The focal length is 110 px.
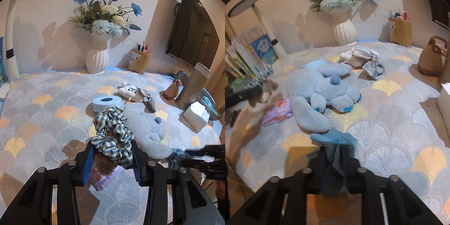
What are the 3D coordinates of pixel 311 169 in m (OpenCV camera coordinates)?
(-0.021, 0.045, 0.075)

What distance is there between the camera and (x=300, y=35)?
0.409 meters

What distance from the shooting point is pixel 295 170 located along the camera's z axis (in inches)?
4.79

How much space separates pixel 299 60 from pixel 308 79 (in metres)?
0.271

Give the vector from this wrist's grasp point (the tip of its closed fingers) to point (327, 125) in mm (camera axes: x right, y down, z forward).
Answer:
(-8, -33, 6)

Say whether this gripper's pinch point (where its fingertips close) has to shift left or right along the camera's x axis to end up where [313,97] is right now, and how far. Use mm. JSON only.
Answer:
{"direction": "left", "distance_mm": 31}

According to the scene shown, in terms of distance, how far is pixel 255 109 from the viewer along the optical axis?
24.8 cm

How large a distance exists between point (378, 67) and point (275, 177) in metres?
0.229

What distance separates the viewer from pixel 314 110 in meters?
0.142

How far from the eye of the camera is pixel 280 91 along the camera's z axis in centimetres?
25.4

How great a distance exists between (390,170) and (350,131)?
0.073 m

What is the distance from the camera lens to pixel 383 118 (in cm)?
14.0

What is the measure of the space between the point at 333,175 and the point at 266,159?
123 millimetres

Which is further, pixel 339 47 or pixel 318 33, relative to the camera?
pixel 318 33

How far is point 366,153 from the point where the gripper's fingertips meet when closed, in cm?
4.0

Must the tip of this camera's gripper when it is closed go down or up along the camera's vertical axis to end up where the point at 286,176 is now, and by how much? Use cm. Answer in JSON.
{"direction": "down", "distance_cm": 3.9}

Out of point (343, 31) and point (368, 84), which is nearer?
point (368, 84)

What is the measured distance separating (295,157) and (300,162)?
0.041 ft

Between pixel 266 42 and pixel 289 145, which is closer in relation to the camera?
pixel 289 145

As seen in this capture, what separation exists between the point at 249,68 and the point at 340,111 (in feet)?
1.758

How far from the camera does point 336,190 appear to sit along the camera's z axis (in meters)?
0.097

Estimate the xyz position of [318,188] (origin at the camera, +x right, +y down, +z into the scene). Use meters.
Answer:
(-0.013, 0.050, 0.057)

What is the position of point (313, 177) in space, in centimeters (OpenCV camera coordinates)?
(-1.7, 4.8, 6.6)

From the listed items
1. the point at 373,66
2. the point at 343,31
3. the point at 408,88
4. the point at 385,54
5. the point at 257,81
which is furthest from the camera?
the point at 343,31

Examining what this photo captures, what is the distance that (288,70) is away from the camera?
336 mm

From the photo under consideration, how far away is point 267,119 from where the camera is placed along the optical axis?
17.8 centimetres

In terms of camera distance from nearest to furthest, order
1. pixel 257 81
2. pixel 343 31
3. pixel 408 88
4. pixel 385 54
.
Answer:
1. pixel 257 81
2. pixel 408 88
3. pixel 385 54
4. pixel 343 31
